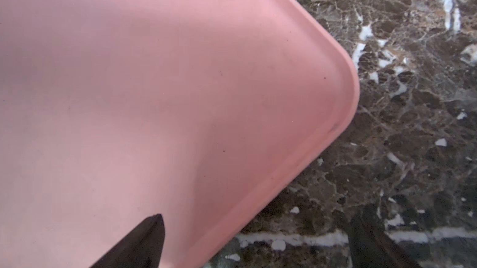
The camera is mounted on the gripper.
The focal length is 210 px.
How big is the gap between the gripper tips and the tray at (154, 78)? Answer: ~4.5 inches
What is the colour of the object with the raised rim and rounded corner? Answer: The object is pink.
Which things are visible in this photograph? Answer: The photograph shows a tray, a marbled surface and the dark tips of a gripper.
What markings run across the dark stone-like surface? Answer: White veins and flecks
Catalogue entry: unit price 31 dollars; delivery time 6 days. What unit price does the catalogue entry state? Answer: 31 dollars
